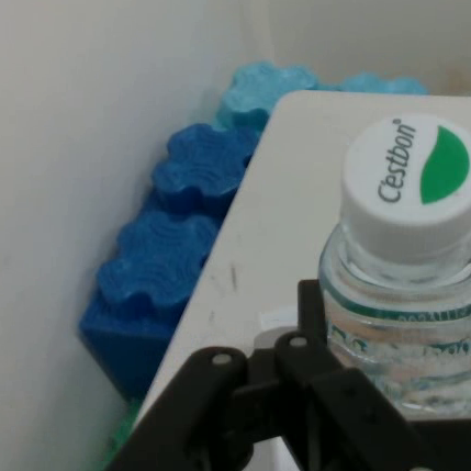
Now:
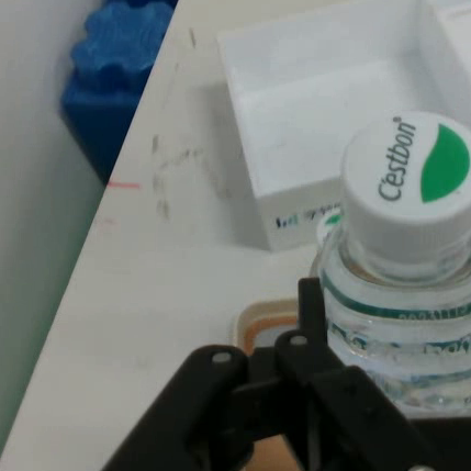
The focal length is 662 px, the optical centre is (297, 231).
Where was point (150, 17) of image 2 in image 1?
[191, 235]
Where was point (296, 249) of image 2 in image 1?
out of view
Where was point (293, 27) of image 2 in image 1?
hidden
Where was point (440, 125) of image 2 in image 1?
moved
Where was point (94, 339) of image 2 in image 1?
out of view
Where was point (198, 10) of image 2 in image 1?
[243, 240]
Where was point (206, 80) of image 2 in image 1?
[245, 339]
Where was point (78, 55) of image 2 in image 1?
[105, 278]
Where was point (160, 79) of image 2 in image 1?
[191, 331]
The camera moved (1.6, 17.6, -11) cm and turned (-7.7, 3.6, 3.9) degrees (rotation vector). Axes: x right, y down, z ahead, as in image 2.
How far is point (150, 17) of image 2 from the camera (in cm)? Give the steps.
Match in image 1: (191, 235)
Lens distortion: small
Without the rotation = (191, 235) rotated by (7.7, -3.6, -3.9) degrees = (144, 154)
Shift in y = 154 - 17 = 137 px
Pixels from centre = 154 - 231 = -77 px
Depth = (focal length × move down - pixels from centre × move ahead) / shift = (662 × 17.6 - (-77) × (-11)) / 137 = (11651.2 - 847) / 137 = 10804.2 / 137 = 78.9 cm
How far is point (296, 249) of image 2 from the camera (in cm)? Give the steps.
Match in image 1: out of view, so can't triangulate
Depth by eye ≈ 56.5 cm
